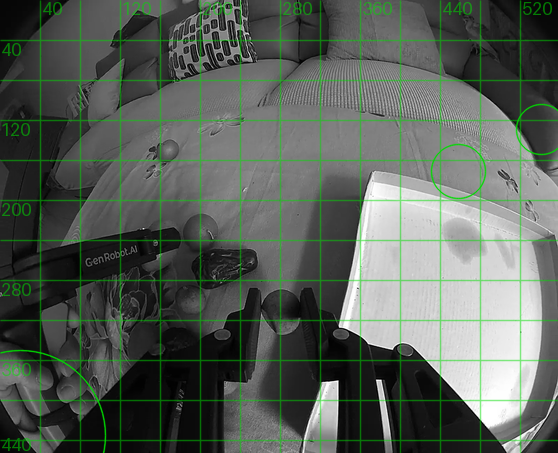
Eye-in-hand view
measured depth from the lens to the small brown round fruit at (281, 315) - 4.5 in
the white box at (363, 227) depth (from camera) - 6.1 in
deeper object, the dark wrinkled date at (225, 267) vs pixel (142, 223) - Pixel (142, 223)
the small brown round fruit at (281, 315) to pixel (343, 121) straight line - 11.4 in
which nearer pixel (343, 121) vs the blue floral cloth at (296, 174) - The blue floral cloth at (296, 174)
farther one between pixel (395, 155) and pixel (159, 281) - Pixel (395, 155)
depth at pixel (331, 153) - 9.6 in
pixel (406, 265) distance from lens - 6.2 in
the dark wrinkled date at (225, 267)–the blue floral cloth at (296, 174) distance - 5.3 in
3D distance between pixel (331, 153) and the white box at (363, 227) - 5.2 in
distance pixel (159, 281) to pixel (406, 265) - 9.3 in
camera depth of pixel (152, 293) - 7.4 in
